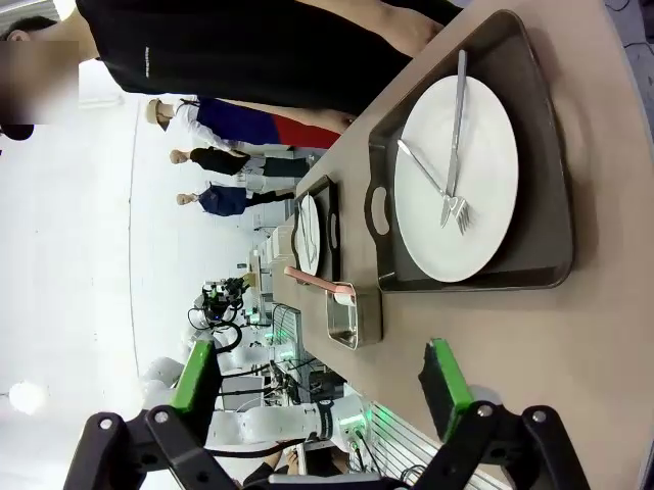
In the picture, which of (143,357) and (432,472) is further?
(143,357)

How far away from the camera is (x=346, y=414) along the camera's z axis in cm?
108.7

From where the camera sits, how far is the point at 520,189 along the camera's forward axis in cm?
34.7

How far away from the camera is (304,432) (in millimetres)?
1041

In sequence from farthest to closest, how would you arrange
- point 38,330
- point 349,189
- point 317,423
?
point 38,330 > point 317,423 > point 349,189

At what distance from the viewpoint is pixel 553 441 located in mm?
76

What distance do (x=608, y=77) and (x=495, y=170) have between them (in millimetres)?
168

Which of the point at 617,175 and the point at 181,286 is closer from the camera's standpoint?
the point at 617,175

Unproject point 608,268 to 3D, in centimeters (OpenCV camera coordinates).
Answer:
(23.4, 1.4, 24.7)

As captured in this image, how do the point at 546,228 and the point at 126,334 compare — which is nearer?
the point at 546,228

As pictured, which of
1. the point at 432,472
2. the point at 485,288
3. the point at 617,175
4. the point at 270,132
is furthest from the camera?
the point at 270,132

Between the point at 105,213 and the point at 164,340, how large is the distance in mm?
1772

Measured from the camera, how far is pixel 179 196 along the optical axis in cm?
423.4

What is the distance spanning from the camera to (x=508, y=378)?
361 mm

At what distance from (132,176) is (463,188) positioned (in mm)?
4694

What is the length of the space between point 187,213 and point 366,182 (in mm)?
4219

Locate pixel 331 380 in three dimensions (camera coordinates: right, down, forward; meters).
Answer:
(0.021, 0.936, 2.590)

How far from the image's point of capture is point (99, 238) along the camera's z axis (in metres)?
4.025

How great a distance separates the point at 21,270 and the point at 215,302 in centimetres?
424.0

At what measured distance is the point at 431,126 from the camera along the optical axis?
1.562 ft

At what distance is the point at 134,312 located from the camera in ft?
13.660

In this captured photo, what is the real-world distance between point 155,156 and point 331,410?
4290mm

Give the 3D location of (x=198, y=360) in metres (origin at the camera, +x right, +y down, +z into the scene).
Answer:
(-0.047, 0.040, 0.125)
